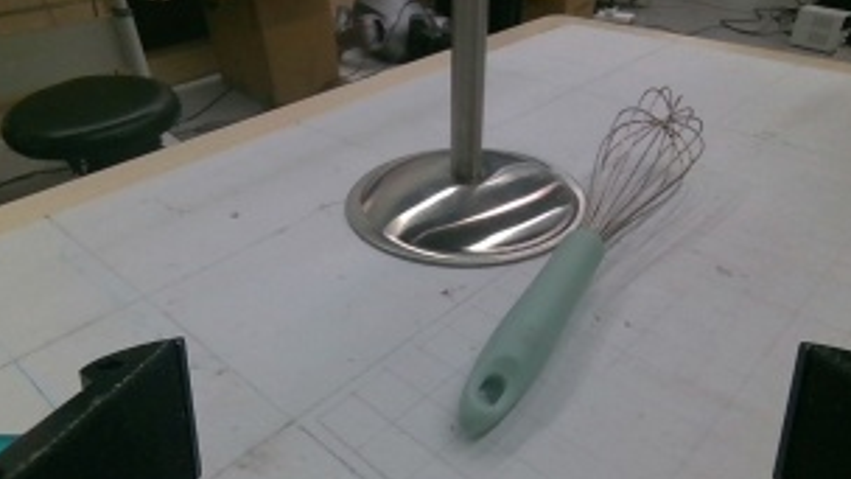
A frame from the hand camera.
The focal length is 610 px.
Input: Set the gripper width for the mint-green handle: how wide is it?
Output: Approximately 0.024 meters
Input: Quick one: depth of the mint-green handle?
Output: Approximately 0.255 meters
